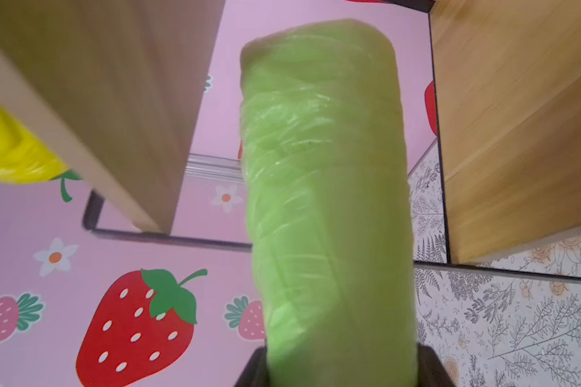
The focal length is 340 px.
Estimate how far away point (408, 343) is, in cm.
8.7
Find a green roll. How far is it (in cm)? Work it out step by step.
Location: (322, 128)
Edges: (253, 260), (412, 248)
Size in the image = √((412 - 253)² + (260 - 248)²) = 159 px
Actual size ≈ 4.5 cm
Depth = focal length · actual size / size in the image = 340 · 4.5 / 159 = 9.6 cm
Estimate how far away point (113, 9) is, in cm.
8.7
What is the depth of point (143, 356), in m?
0.552
